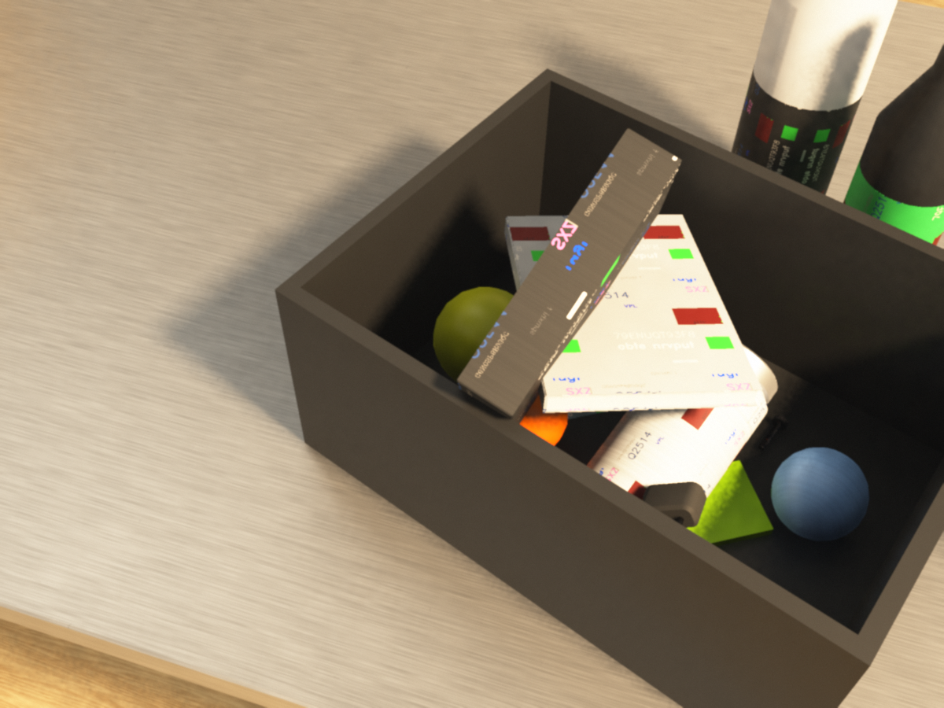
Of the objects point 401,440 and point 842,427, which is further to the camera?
point 842,427

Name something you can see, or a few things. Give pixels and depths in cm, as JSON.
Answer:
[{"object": "plug", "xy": [677, 501], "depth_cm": 62.9}, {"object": "book", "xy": [643, 330], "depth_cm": 65.7}]

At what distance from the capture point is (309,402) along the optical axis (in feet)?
2.382

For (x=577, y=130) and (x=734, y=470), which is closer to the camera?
(x=734, y=470)

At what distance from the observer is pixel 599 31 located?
113.3cm

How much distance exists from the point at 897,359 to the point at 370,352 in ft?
1.287

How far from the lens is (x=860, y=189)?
0.763 metres

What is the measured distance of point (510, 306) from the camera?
1.928ft

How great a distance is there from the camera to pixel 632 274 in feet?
2.305

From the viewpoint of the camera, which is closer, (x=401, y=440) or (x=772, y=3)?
(x=401, y=440)

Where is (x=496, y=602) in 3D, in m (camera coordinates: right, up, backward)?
(0.017, -0.169, -0.699)

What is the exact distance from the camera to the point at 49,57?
1.088 m

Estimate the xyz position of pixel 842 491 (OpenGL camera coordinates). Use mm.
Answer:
(247, -91, -686)

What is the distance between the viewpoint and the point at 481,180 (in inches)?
30.70

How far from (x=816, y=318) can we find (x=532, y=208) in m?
0.253

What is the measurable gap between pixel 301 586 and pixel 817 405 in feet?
1.370

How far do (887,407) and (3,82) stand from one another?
90.2 centimetres

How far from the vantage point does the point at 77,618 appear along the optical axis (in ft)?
2.256
